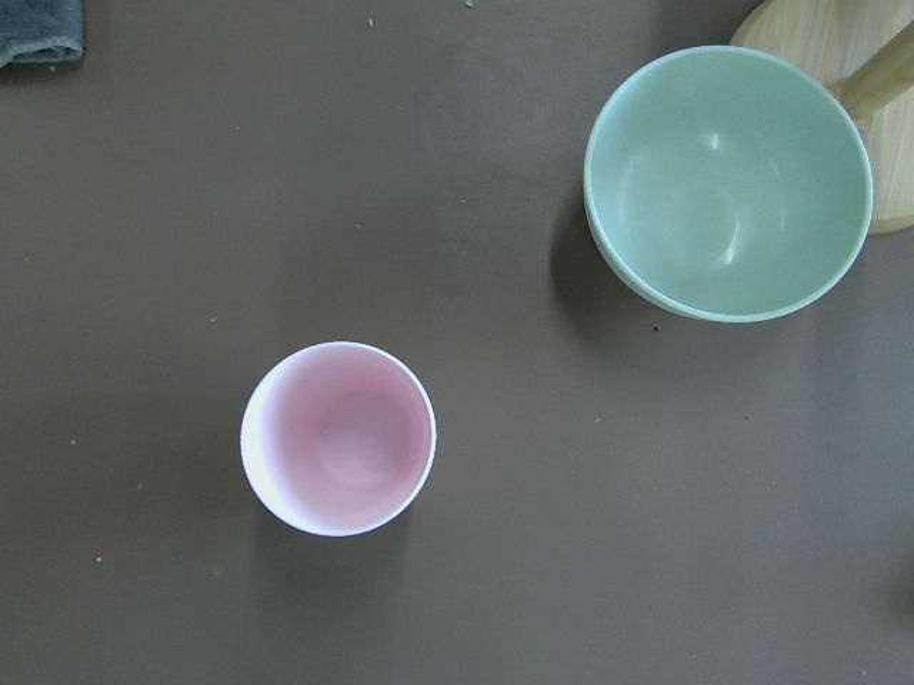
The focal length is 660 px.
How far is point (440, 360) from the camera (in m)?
0.35
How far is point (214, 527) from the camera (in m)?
0.34
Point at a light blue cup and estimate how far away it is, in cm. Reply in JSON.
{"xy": [729, 179], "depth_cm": 35.2}
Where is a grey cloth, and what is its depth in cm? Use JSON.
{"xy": [39, 29], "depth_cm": 35.8}
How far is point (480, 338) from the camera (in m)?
0.35
